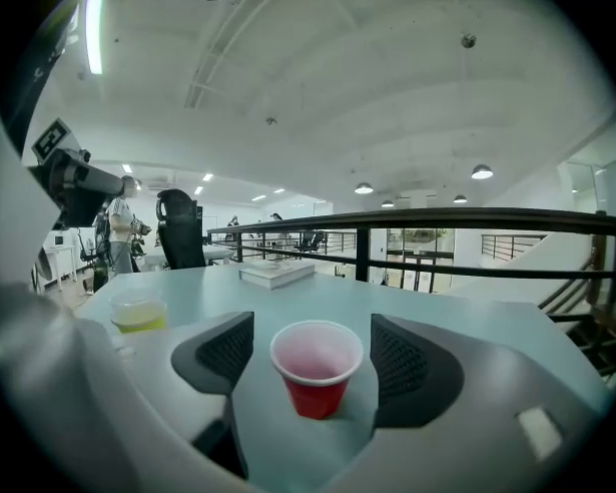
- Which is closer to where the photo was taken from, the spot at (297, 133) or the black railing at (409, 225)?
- the black railing at (409, 225)
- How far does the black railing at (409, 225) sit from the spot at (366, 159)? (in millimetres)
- 4911 mm
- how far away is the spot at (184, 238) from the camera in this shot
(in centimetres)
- 64.6 cm
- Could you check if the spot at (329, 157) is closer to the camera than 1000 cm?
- yes
